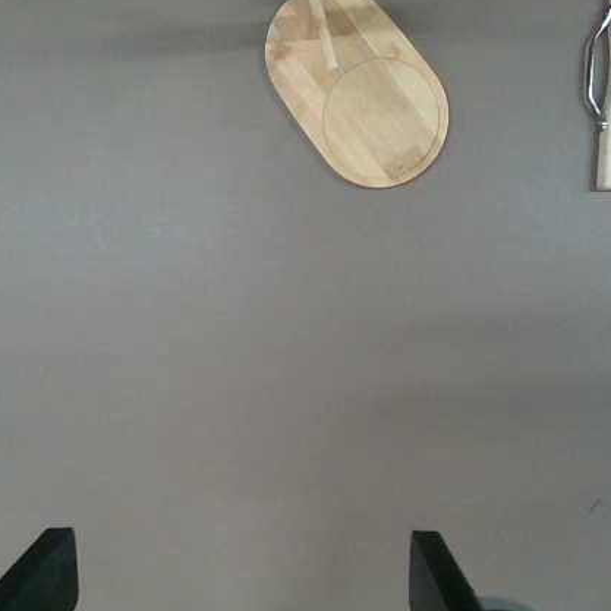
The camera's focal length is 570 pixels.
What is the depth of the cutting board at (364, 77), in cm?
57.0
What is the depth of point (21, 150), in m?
0.615
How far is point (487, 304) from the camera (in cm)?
61.9
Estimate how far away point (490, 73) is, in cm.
58.2
